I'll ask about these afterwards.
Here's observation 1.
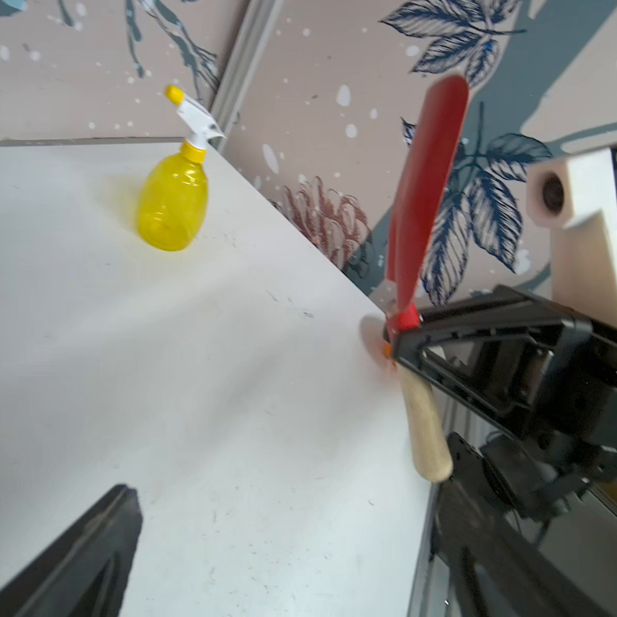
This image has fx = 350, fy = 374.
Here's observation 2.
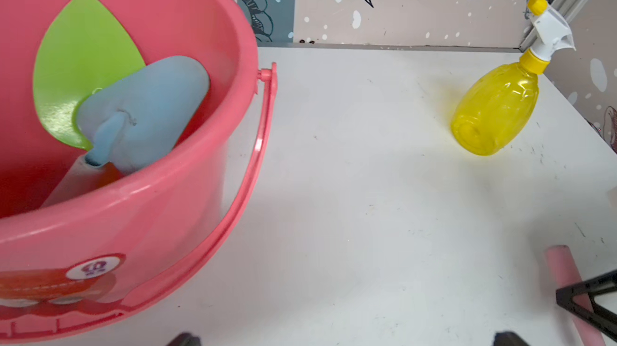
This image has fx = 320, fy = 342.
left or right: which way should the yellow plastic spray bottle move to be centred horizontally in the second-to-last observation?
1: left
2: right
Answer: 2
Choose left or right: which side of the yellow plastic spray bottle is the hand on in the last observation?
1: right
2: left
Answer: 2
